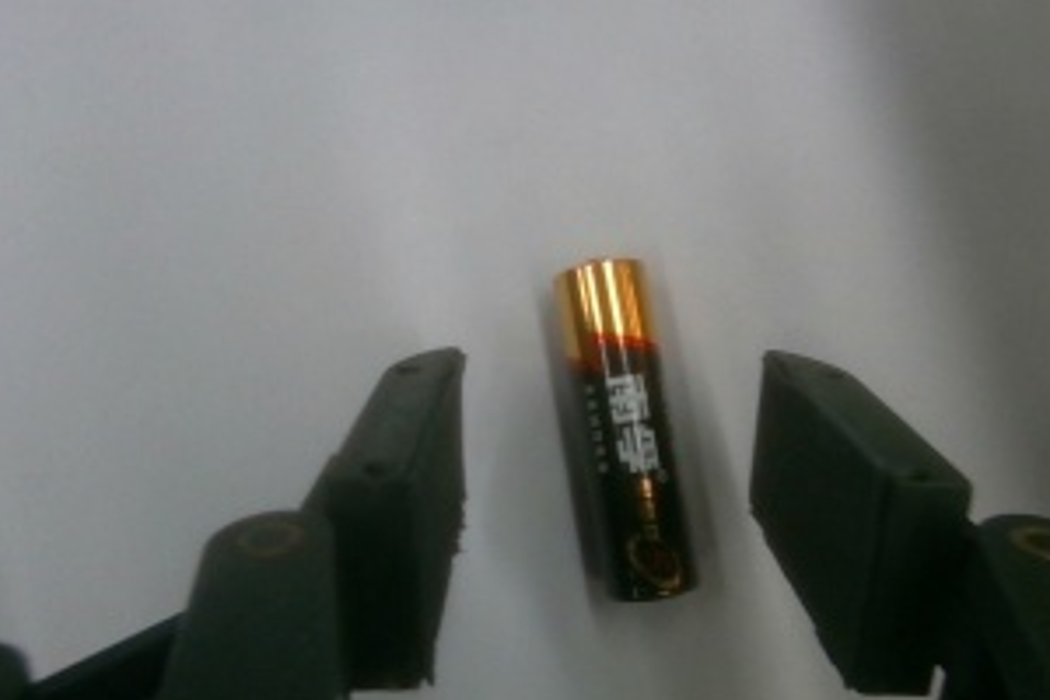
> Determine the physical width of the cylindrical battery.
1.3 cm
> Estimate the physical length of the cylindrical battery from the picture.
4.8 cm
